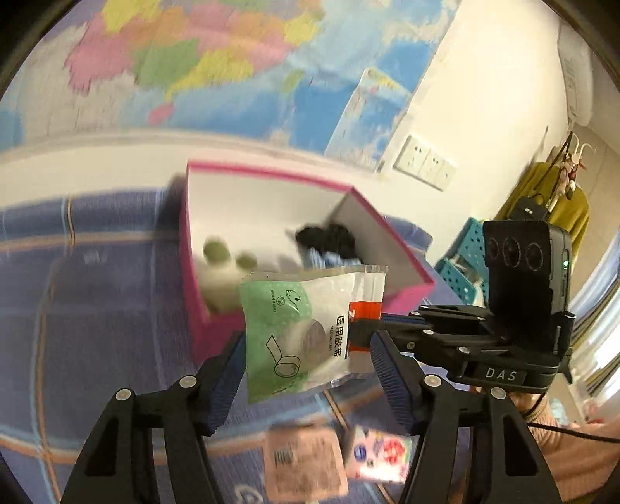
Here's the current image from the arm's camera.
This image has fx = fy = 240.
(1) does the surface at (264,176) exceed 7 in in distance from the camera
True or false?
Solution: True.
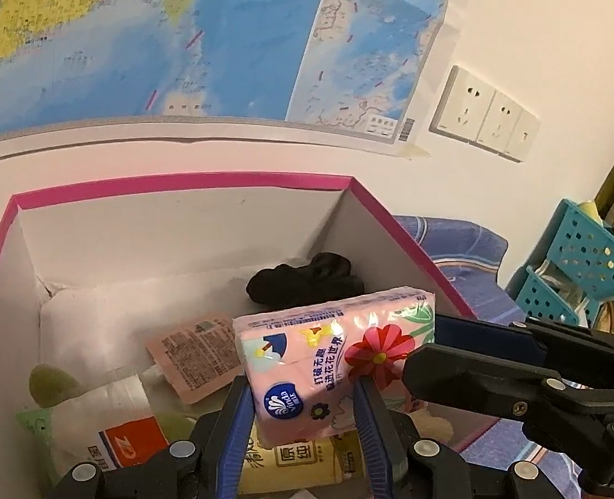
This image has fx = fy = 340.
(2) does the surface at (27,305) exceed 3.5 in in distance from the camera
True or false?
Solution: True.
